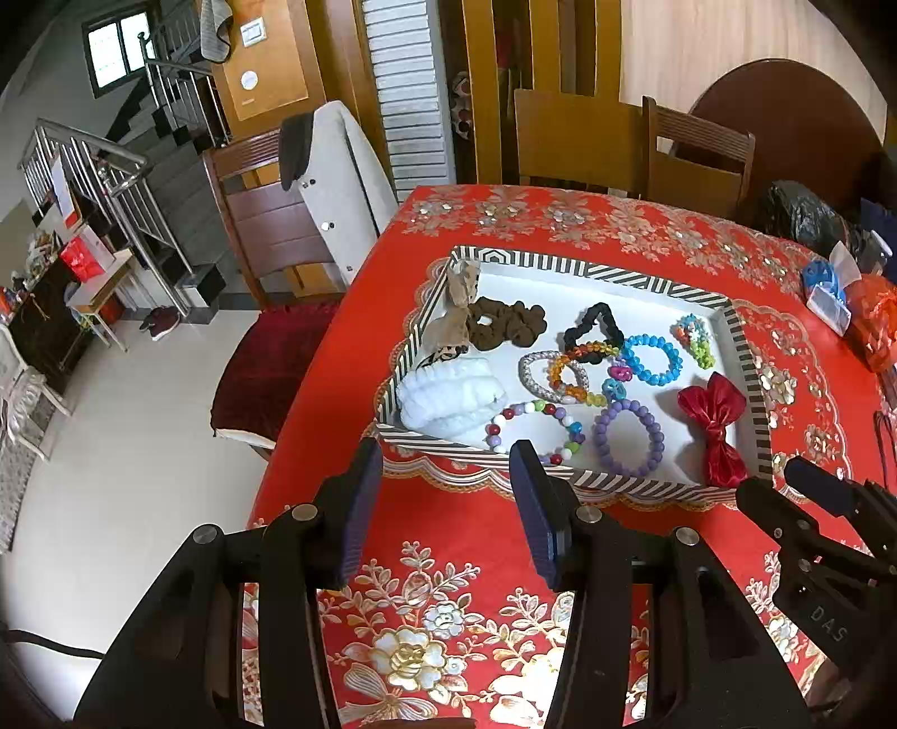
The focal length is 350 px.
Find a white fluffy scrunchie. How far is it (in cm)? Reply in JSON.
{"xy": [443, 398], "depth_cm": 24.4}
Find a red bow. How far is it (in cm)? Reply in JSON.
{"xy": [717, 406], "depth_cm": 23.1}
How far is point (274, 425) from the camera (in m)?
0.660
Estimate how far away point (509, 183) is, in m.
0.969
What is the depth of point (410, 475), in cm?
25.4
